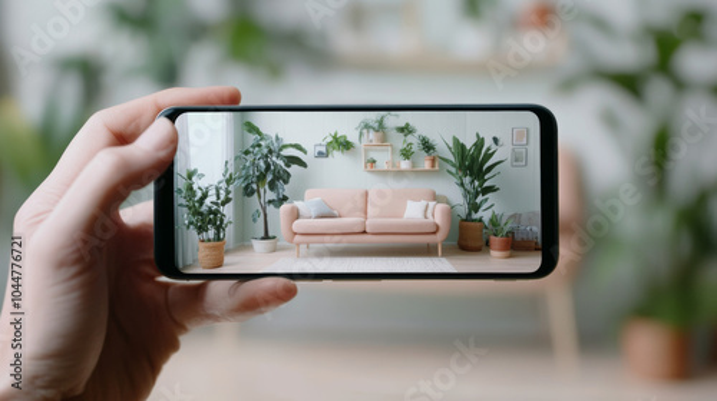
**Find the distance between the smartphone at pixel 359,194 and the camera. Answer in cm. Answer in JSON.**
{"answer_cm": 20.0}

**Need depth of the surface at 508,204 from the camera. Answer in cm. Answer in JSON.**
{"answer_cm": 19.8}

**Depth reading at the surface at 266,261, in cm? Answer in JSON.**
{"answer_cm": 19.6}

**Length of the straight line joining the surface at 522,155 and the smartphone at pixel 359,194, in cm? Answer in JSON.**
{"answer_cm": 6.6}

**In this picture, how far from the camera is the surface at 522,155, in cm? Answer in JSON.**
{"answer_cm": 19.7}

**How far does the camera sit from the surface at 422,143, in cm? Answer in JSON.**
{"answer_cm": 19.9}

